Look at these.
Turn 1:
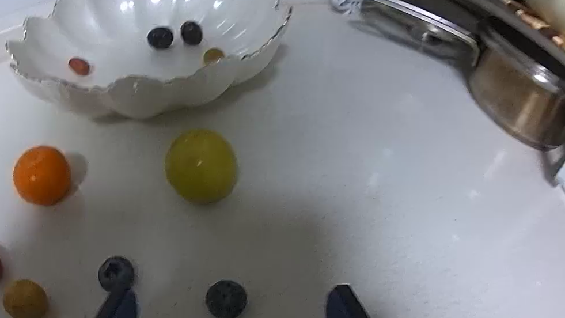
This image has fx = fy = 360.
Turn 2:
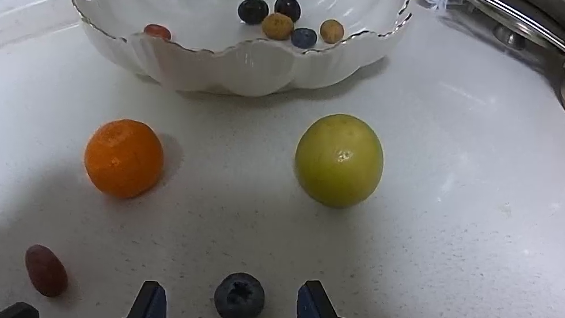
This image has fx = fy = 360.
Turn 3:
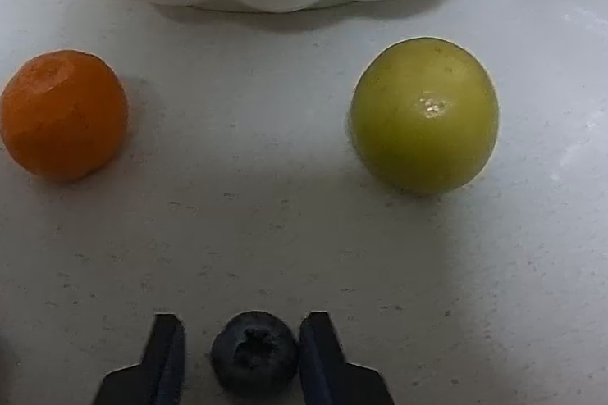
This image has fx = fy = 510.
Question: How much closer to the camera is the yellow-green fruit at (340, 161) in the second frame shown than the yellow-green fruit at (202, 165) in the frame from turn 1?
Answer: 5.2 cm

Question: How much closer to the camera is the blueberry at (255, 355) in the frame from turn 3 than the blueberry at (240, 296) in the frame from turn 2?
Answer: 2.9 cm

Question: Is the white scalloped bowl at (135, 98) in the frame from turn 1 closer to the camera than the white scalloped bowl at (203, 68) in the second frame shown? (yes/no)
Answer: no

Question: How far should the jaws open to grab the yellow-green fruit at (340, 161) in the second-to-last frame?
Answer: 4.7 cm

